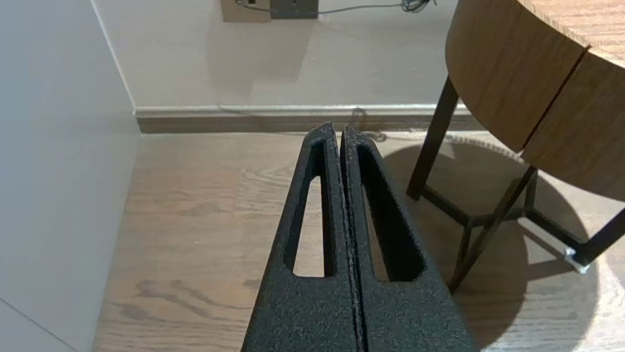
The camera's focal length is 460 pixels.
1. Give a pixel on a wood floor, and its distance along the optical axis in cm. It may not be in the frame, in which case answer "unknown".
(x=187, y=247), 94.0 cm
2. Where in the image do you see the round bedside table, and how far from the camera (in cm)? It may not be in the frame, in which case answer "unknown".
(x=589, y=1), 44.9 cm
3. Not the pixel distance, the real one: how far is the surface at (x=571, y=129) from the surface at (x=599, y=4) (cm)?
12.6 cm or so.
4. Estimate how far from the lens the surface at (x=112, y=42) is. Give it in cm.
I'd say 87.4 cm.
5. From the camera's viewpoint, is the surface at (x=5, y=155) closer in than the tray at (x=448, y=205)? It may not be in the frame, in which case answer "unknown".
unknown
